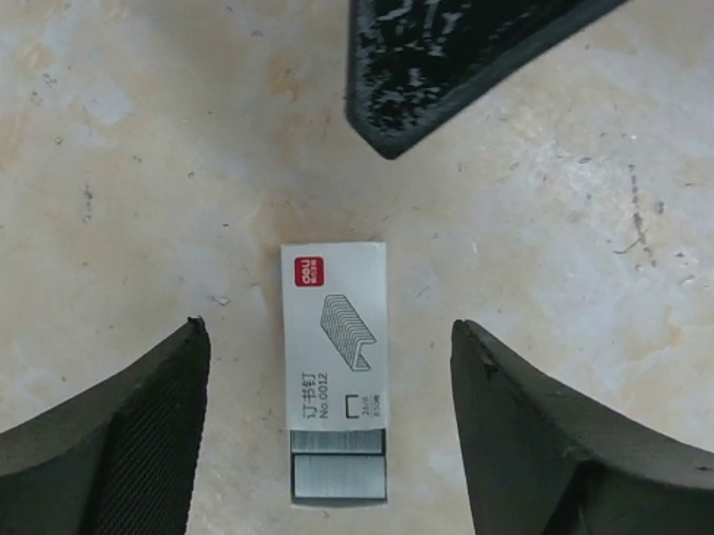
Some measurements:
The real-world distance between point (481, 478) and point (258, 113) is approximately 5 in.
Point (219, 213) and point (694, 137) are 6 in apart.
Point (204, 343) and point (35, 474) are 3 in apart.
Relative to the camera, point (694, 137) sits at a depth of 8 in.
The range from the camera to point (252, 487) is 8 in.
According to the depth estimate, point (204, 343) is 6 in from the camera.
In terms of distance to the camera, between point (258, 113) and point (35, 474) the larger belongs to point (258, 113).
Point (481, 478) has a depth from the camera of 5 in.
